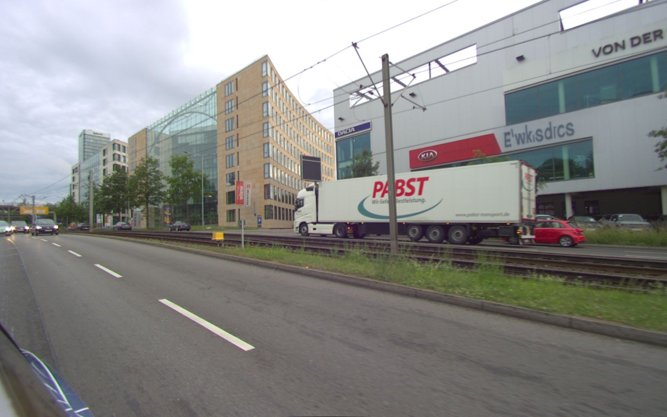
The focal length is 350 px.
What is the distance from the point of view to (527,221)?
51.9 ft

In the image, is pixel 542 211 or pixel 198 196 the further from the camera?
pixel 198 196

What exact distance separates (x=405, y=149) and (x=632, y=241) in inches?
967

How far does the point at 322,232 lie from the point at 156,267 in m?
15.9

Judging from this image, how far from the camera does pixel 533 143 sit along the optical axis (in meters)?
30.7

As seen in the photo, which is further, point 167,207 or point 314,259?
point 167,207

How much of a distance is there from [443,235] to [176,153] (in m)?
48.0

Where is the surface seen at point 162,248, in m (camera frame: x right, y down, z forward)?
(-7.15, 1.72, 14.91)

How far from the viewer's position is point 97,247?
53.8 ft

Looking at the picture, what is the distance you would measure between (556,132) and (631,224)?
9881mm

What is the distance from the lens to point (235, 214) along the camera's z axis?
192 feet

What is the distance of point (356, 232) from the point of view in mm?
22804

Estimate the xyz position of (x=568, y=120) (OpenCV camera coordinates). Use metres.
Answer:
(20.03, -7.04, 28.95)

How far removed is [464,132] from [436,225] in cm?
2001

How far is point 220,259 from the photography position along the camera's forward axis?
11.0 m

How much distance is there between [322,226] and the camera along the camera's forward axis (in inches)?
986

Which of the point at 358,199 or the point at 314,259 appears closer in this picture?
the point at 314,259

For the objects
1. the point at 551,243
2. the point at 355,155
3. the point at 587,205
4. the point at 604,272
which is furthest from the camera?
the point at 587,205

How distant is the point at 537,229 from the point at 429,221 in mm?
5171

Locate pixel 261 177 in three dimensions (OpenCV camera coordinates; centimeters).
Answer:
(-1135, -504, 5913)

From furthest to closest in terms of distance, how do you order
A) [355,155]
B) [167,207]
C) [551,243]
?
[167,207], [355,155], [551,243]

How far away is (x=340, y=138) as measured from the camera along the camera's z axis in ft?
156

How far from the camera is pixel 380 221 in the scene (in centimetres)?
2149
